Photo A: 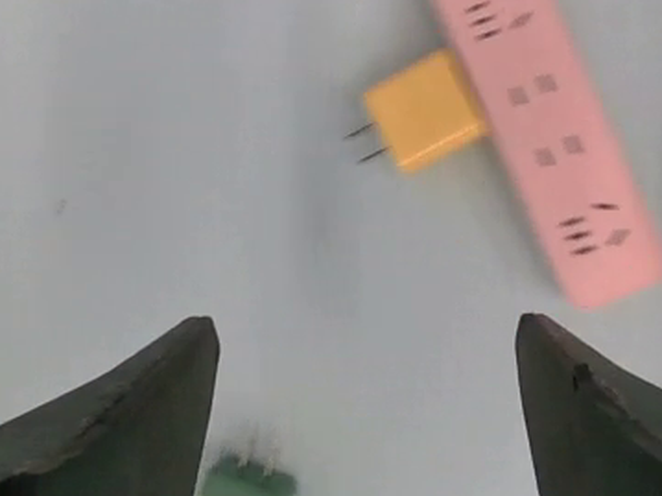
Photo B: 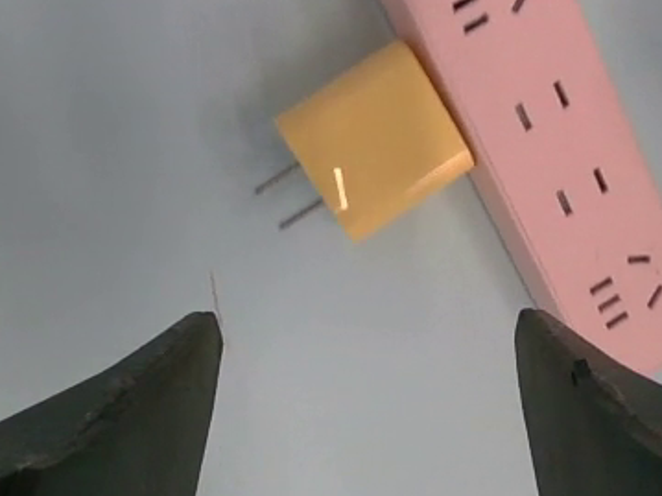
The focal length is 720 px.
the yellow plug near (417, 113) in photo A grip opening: 0.041 m
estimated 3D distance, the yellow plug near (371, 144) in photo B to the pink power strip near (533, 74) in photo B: 0.049 m
